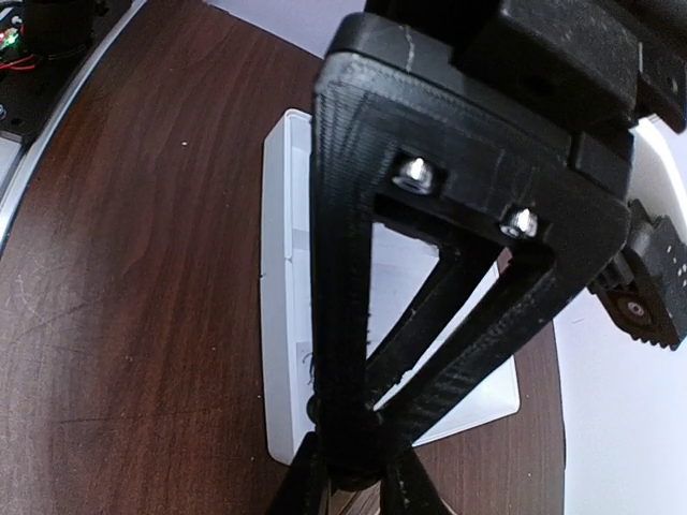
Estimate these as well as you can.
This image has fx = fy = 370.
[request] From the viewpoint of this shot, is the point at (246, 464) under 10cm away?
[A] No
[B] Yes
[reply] A
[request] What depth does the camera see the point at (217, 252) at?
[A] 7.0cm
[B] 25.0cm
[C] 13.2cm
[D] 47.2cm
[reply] B
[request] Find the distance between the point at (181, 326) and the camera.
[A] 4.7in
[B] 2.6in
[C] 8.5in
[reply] C
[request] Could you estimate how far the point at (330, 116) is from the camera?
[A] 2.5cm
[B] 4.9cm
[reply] B
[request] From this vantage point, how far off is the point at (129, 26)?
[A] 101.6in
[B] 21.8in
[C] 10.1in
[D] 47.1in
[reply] C
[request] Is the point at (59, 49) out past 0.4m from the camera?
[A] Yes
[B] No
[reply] B
